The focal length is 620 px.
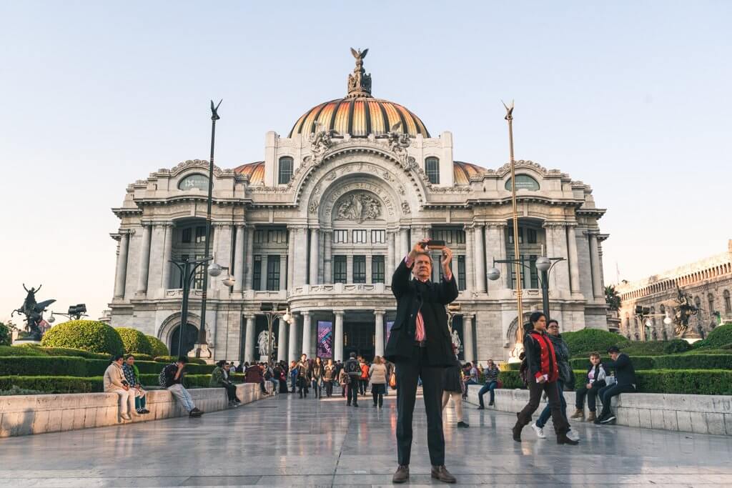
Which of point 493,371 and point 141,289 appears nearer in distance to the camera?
point 493,371

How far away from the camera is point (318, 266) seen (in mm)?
55375

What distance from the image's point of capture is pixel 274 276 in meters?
56.9

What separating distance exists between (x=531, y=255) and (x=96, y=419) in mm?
48190

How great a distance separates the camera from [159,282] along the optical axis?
53.9 m

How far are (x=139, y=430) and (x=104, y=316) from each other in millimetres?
59152

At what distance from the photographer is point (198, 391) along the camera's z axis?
63.9 feet

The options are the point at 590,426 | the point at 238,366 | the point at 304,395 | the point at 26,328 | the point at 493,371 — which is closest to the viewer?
the point at 590,426

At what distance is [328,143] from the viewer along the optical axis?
55.9 meters

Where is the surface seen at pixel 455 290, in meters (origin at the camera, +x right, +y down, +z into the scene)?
(1.00, 0.52, 6.84)

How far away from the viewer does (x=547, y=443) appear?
31.6 ft

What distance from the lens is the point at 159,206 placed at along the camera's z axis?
5534cm

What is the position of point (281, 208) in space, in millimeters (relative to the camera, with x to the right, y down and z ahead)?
(-7670, -3172, 55781)

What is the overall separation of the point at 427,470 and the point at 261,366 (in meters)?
26.0

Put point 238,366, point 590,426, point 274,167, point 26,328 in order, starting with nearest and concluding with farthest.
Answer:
point 590,426 → point 26,328 → point 238,366 → point 274,167

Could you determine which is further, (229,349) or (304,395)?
(229,349)

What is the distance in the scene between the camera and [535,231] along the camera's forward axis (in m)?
57.4

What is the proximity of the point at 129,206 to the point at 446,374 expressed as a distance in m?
55.2

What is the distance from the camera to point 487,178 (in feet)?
184

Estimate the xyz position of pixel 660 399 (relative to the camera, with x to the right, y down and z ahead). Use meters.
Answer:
(5.99, 3.16, 12.55)

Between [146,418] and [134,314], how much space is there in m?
40.9

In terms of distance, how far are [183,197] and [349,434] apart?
1816 inches
